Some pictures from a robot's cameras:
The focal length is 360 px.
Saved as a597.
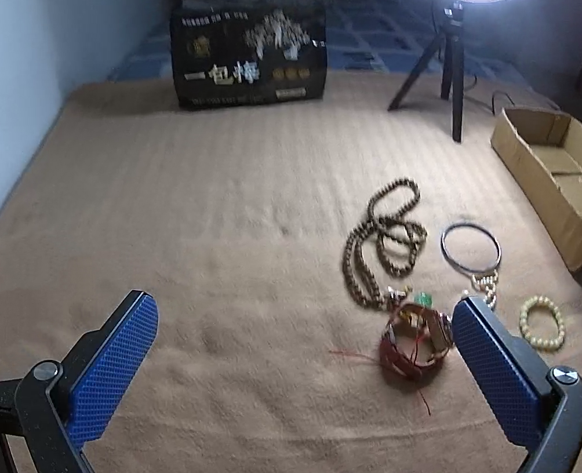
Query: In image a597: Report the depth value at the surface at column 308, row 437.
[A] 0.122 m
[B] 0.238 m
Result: [B] 0.238 m
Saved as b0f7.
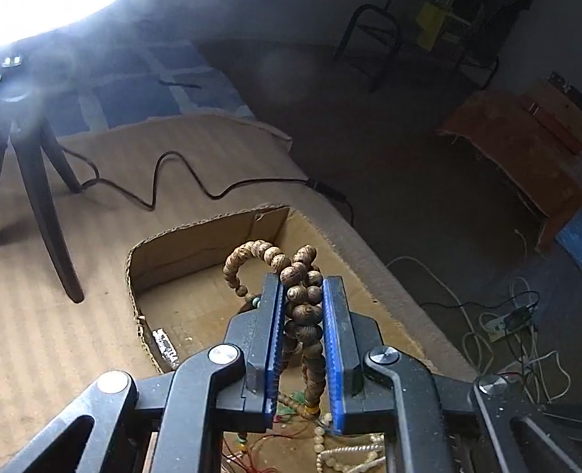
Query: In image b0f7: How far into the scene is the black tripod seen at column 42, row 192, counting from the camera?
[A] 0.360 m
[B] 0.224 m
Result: [B] 0.224 m
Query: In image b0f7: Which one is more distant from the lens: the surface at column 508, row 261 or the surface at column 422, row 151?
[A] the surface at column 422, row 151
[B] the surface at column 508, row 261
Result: [A] the surface at column 422, row 151
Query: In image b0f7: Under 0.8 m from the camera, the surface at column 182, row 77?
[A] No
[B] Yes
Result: [B] Yes
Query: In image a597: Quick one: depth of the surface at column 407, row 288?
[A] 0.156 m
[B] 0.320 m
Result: [B] 0.320 m
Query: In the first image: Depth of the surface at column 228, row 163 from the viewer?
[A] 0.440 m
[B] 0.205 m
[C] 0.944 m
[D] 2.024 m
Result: [A] 0.440 m
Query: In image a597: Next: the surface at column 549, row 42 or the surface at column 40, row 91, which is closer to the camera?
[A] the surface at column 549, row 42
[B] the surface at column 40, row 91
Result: [B] the surface at column 40, row 91
